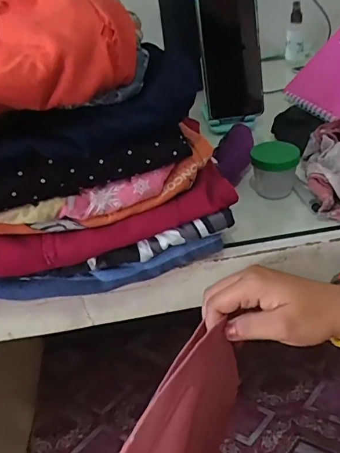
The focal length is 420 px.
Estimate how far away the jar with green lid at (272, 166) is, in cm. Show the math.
Edges: (275, 140), (275, 199)
Physical size ≈ 6.3 cm
Apparent size = 199 - 140 = 59 px
Distance from the camera = focal length * physical size / apparent size = 420 * 6.3 / 59 = 44.8 cm
